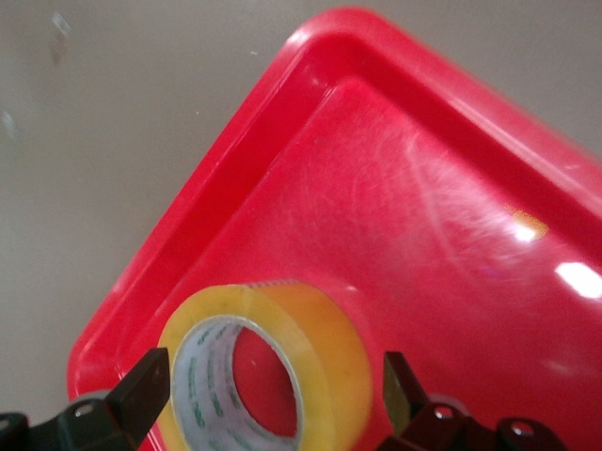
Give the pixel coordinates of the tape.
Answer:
(320, 329)
